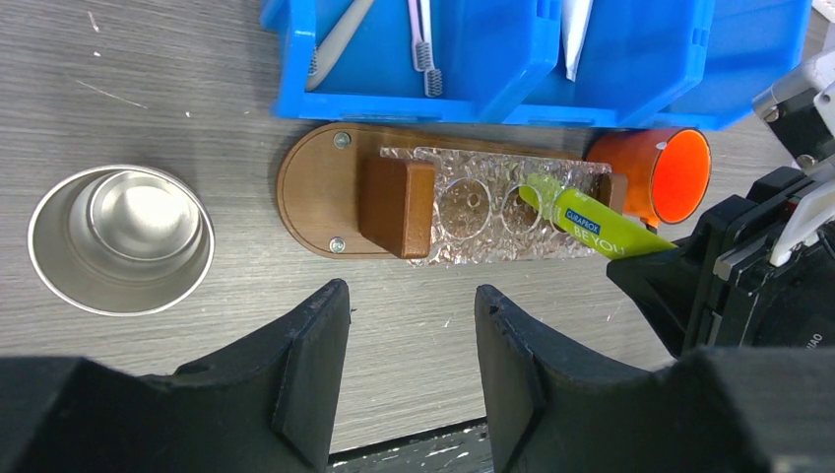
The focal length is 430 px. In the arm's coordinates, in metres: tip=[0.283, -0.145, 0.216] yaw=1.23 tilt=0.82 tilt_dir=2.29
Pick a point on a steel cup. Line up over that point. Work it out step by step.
Steel cup: pixel (120, 239)
Going straight down, the gripper lands at: (299, 224)
Gap right in the image: about -0.110 m
Gap up in the image: about -0.006 m
Image right, in the arm's axes = (cos(yaw), sin(yaw)) = (cos(1.23), sin(1.23)) = (0.334, 0.942)
Image up, in the arm's axes = (-sin(yaw), cos(yaw)) = (-0.942, 0.334)
Move = gap right * image right + gap up * image up = -0.110 * (0.334, 0.942) + (-0.006) * (-0.942, 0.334) = (-0.031, -0.106) m
Target = tip + move = (0.283, -0.145) + (-0.031, -0.106) = (0.252, -0.251) m
Length of the move = sqrt((-0.031)^2 + (-0.106)^2) = 0.110 m
Already lined up (within 0.02 m)? 0.110 >= 0.02, so no
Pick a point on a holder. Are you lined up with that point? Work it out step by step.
Holder: pixel (473, 207)
Going straight down, the gripper lands at: (299, 224)
Gap right in the image: about 0.100 m
Gap up in the image: about 0.014 m
Image right, in the arm's axes = (cos(yaw), sin(yaw)) = (cos(1.23), sin(1.23)) = (0.334, 0.942)
Image up, in the arm's axes = (-sin(yaw), cos(yaw)) = (-0.942, 0.334)
Move = gap right * image right + gap up * image up = 0.100 * (0.334, 0.942) + 0.014 * (-0.942, 0.334) = (0.020, 0.099) m
Target = tip + move = (0.283, -0.145) + (0.020, 0.099) = (0.303, -0.046) m
Length of the move = sqrt(0.020^2 + 0.099^2) = 0.101 m
Lined up (within 0.02 m)? 0.101 >= 0.02, so no
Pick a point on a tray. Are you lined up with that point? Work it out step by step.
Tray: pixel (315, 187)
Going straight down, the gripper lands at: (299, 224)
Gap right in the image: about 0.012 m
Gap up in the image: about 0.026 m
Image right, in the arm's axes = (cos(yaw), sin(yaw)) = (cos(1.23), sin(1.23)) = (0.334, 0.942)
Image up, in the arm's axes = (-sin(yaw), cos(yaw)) = (-0.942, 0.334)
Move = gap right * image right + gap up * image up = 0.012 * (0.334, 0.942) + 0.026 * (-0.942, 0.334) = (-0.020, 0.020) m
Target = tip + move = (0.283, -0.145) + (-0.020, 0.020) = (0.263, -0.125) m
Length of the move = sqrt((-0.020)^2 + 0.020^2) = 0.028 m
Lined up (within 0.02 m)? 0.028 >= 0.02, so no
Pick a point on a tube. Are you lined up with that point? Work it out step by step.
Tube: pixel (591, 222)
Going straight down, the gripper lands at: (299, 224)
Gap right in the image: about 0.175 m
Gap up in the image: about 0.005 m
Image right, in the arm's axes = (cos(yaw), sin(yaw)) = (cos(1.23), sin(1.23)) = (0.334, 0.942)
Image up, in the arm's axes = (-sin(yaw), cos(yaw)) = (-0.942, 0.334)
Move = gap right * image right + gap up * image up = 0.175 * (0.334, 0.942) + 0.005 * (-0.942, 0.334) = (0.054, 0.167) m
Target = tip + move = (0.283, -0.145) + (0.054, 0.167) = (0.337, 0.022) m
Length of the move = sqrt(0.054^2 + 0.167^2) = 0.176 m
Lined up (within 0.02 m)? 0.176 >= 0.02, so no
